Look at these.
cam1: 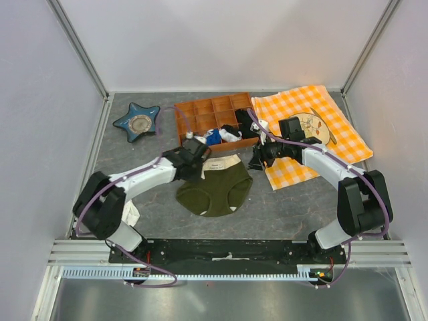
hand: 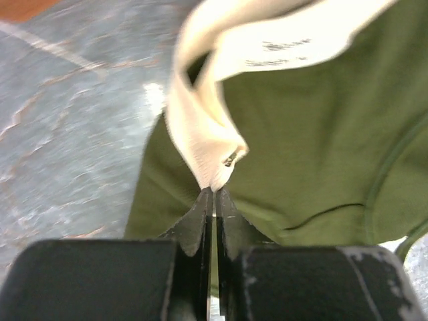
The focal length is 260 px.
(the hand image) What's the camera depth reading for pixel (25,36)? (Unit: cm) Roughly 15.3 cm
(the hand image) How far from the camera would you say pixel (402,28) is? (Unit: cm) Roughly 15.5 cm
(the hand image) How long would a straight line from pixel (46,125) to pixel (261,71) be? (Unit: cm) Roughly 14.5 cm
